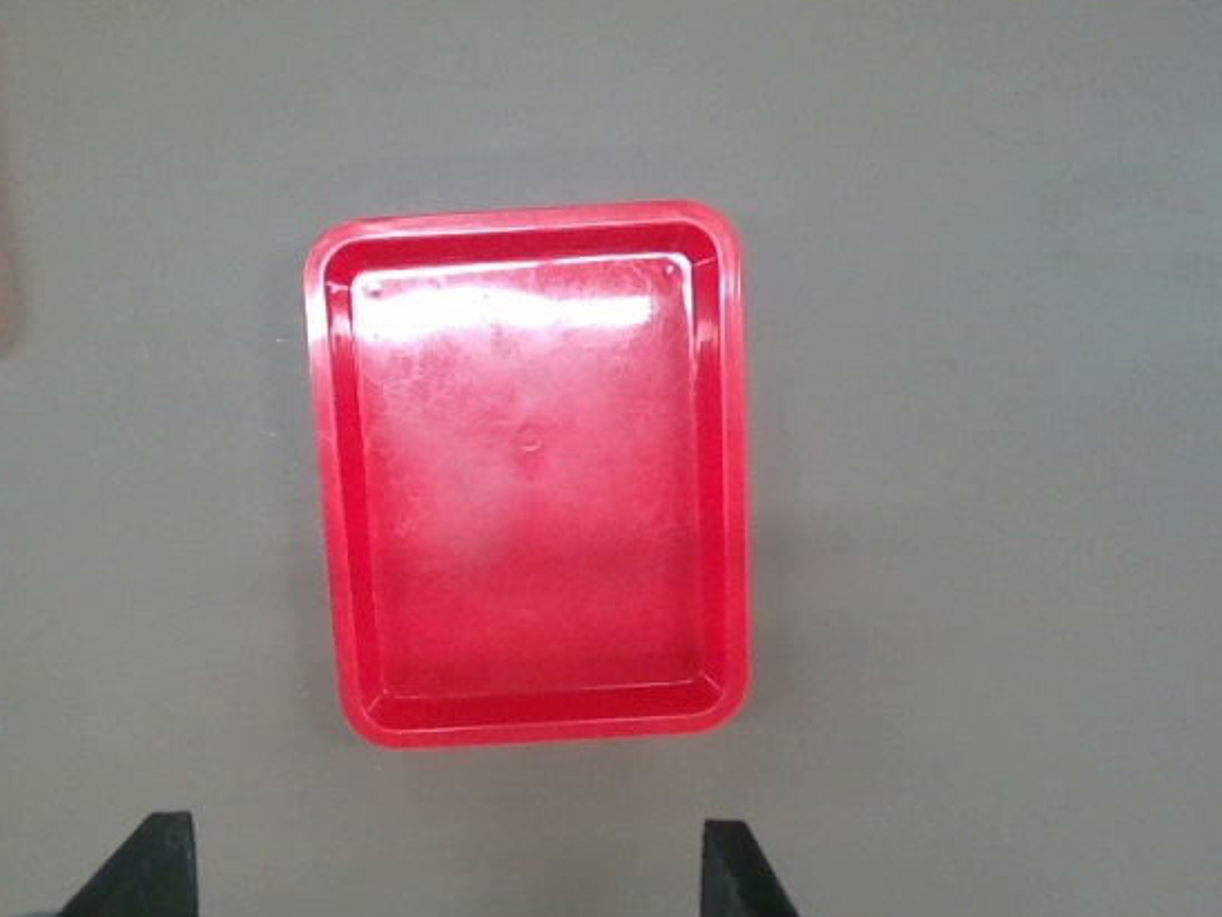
Input: The tray at (525, 373) — how wide is it in reality?
Output: approximately 26.4 centimetres
Input: depth of the tray at (525, 373)
Output: approximately 55.6 centimetres
